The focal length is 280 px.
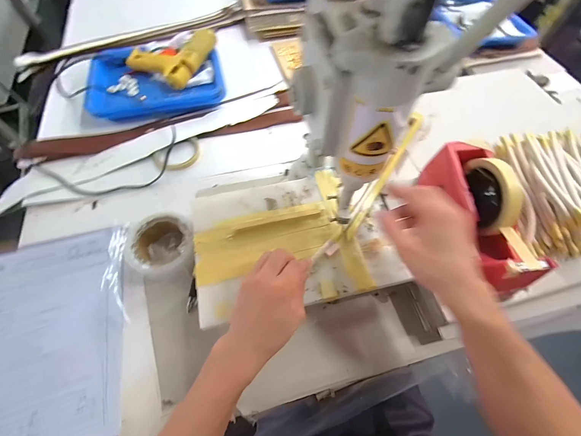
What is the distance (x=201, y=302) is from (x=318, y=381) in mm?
190

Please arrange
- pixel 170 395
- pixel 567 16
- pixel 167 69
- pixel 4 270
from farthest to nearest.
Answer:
pixel 567 16, pixel 167 69, pixel 4 270, pixel 170 395

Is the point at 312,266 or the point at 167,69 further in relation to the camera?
the point at 167,69

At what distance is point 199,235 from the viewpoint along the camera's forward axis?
41.2 centimetres

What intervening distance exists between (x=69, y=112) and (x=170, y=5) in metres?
0.474

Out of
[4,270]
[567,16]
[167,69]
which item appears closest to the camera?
[4,270]

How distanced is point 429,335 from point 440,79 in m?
0.334

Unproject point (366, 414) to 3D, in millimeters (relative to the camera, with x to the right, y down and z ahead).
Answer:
(131, 340, 494)

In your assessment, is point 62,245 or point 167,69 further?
point 167,69

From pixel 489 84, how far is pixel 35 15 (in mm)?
2283

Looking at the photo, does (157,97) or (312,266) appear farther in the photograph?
(157,97)

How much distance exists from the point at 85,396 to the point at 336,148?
1.449 feet

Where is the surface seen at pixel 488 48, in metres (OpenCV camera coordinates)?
(0.497, -0.426, 0.705)

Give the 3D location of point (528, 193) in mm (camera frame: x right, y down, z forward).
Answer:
(356, -37, 422)

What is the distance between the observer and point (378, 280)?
0.393 metres

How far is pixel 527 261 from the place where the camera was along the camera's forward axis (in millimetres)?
305

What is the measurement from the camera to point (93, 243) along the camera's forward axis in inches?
18.53

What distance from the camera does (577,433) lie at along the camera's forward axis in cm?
26.8

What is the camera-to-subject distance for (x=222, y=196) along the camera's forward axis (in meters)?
0.449

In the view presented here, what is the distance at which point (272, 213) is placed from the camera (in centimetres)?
43.8

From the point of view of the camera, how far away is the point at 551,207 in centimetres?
39.9

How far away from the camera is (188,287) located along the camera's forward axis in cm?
42.0

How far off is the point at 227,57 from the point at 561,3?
184.3 cm
